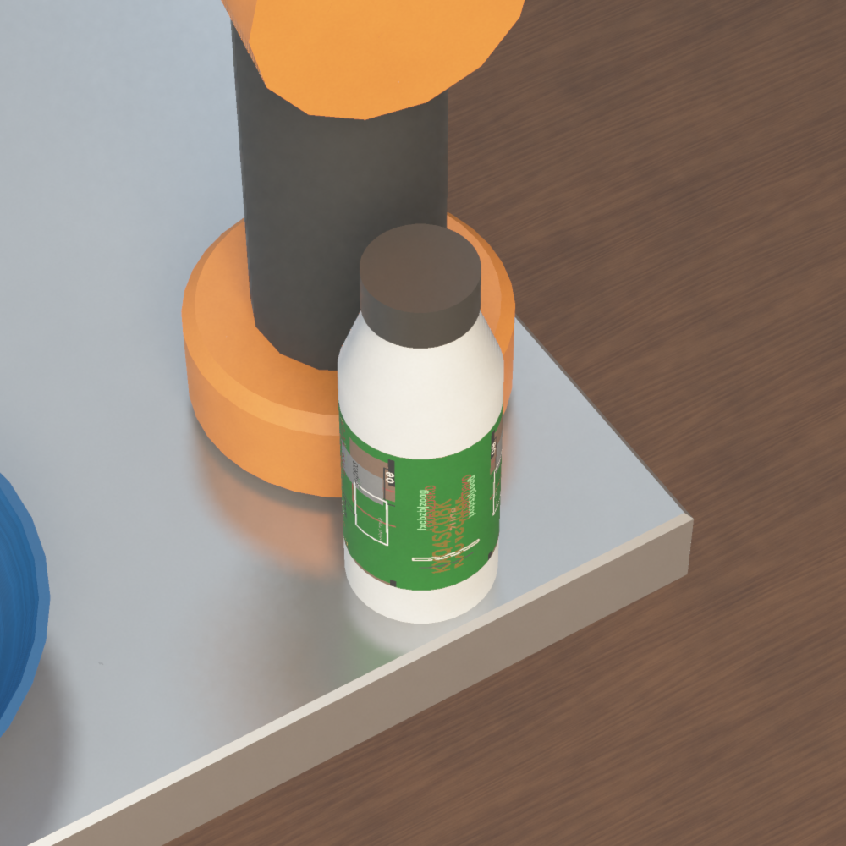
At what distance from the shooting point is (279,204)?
2.448 feet

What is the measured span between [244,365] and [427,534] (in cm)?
8.1

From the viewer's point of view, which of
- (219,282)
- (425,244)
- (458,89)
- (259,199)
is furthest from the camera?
(458,89)

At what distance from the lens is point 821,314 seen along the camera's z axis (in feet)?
6.497

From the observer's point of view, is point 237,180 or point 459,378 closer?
point 459,378

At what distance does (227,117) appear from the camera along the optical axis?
2.967 ft

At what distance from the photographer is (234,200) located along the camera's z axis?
0.880 m

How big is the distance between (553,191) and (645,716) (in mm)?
458

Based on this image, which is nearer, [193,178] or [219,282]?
[219,282]

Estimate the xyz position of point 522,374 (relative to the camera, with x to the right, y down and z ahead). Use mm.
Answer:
(29, -14, 834)

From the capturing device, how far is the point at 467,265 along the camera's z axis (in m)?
0.700

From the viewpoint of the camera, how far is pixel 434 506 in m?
0.738

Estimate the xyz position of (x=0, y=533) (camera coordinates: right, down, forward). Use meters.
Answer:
(-0.113, 0.030, 0.765)

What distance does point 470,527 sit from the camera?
2.465ft

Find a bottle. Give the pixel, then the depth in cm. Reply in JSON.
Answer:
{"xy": [420, 429], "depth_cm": 71.4}

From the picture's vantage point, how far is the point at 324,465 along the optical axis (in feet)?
2.590

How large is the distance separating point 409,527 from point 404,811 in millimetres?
997

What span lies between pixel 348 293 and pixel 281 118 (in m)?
0.063
